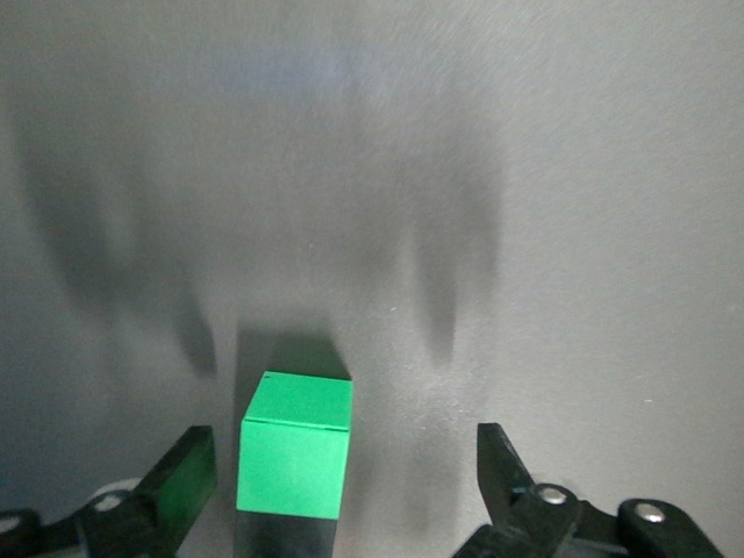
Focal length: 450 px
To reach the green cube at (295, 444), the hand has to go left.
